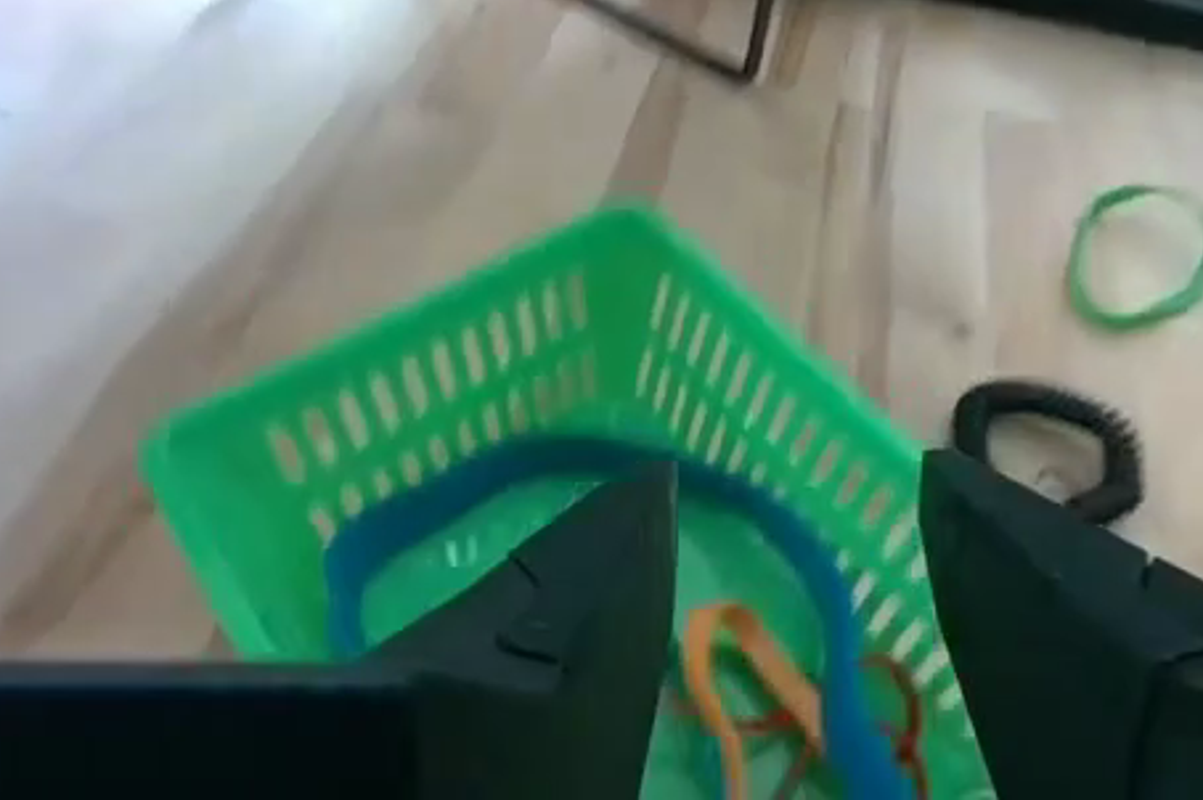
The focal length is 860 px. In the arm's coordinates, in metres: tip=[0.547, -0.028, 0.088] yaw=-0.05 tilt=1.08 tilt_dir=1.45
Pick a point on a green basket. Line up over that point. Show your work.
Green basket: pixel (470, 419)
Where the gripper would land: (731, 703)
Offset right in the picture ≈ -0.062 m
Offset up in the picture ≈ 0.059 m
Picture right, in the arm's axes = (cos(yaw), sin(yaw)) = (cos(-0.05), sin(-0.05)) = (0.999, -0.050)
Picture up, in the arm's axes = (-sin(yaw), cos(yaw)) = (0.050, 0.999)
Move = offset right * picture right + offset up * picture up = -0.062 * (0.999, -0.050) + 0.059 * (0.050, 0.999) = (-0.059, 0.062) m
New position = tip + move = (0.547, -0.028) + (-0.059, 0.062) = (0.488, 0.034) m
Length of the move = sqrt((-0.059)^2 + 0.062^2) = 0.086 m
Lined up to begin with (within 0.02 m)? 0.086 >= 0.02, so no
